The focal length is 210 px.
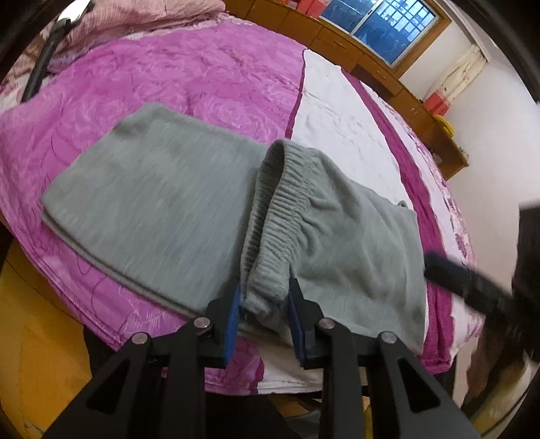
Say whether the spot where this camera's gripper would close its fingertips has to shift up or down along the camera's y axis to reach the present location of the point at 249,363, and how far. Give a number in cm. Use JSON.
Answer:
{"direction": "down", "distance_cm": 5.3}

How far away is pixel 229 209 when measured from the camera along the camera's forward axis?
14.4 cm

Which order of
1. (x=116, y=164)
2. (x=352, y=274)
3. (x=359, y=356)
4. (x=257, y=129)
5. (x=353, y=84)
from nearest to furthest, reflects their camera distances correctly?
(x=359, y=356) < (x=116, y=164) < (x=352, y=274) < (x=257, y=129) < (x=353, y=84)

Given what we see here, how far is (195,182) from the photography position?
0.14 meters

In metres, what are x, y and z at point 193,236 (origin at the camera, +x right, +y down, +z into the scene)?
(-0.042, 0.004, 0.124)

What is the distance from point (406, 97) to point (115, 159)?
277.5 cm

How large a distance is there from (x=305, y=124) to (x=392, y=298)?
260mm

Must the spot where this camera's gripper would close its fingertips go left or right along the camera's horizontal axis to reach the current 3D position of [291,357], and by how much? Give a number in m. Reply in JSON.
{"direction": "right", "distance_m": 0.022}

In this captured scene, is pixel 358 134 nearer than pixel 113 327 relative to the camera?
No

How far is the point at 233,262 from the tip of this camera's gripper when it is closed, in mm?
23

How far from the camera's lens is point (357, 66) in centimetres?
154.1

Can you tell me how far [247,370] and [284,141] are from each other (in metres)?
0.17

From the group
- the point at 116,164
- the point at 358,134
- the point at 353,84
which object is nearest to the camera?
the point at 116,164

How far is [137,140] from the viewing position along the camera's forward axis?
131mm

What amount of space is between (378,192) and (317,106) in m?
0.22

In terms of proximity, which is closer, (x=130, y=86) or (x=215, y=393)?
(x=215, y=393)

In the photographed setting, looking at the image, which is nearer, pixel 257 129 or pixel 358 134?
pixel 257 129

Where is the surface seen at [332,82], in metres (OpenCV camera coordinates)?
(0.250, -0.513, 0.553)

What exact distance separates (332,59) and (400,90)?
872 millimetres

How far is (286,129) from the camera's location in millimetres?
238

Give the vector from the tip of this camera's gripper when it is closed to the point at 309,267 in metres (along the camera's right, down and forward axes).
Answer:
(0.035, -0.009, 0.011)

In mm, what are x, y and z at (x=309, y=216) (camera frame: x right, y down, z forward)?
(33, -9, 138)

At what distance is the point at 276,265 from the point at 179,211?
71 mm

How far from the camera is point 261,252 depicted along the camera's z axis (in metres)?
0.13

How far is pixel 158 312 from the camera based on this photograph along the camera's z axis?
10.1 centimetres

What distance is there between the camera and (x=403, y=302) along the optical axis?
172 mm

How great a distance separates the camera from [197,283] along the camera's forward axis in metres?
0.11
